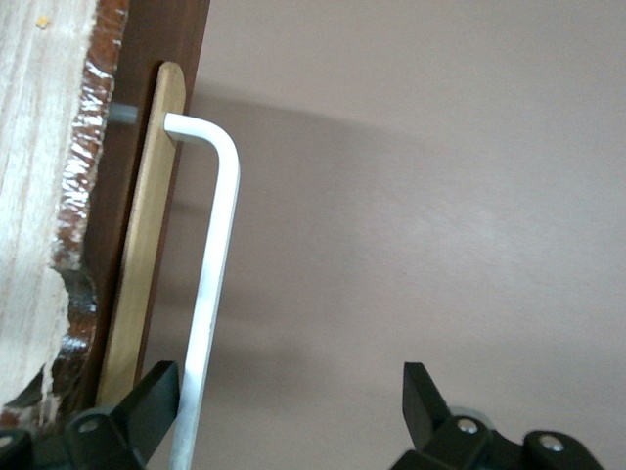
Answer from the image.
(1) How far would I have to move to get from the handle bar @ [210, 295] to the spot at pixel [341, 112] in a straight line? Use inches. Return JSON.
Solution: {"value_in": 8.3}
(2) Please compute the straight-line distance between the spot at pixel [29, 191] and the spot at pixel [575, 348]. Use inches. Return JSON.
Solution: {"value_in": 14.0}
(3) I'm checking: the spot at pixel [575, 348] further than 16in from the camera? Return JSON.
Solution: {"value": false}
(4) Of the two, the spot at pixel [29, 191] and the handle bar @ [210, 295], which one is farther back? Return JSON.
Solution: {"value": "handle bar @ [210, 295]"}
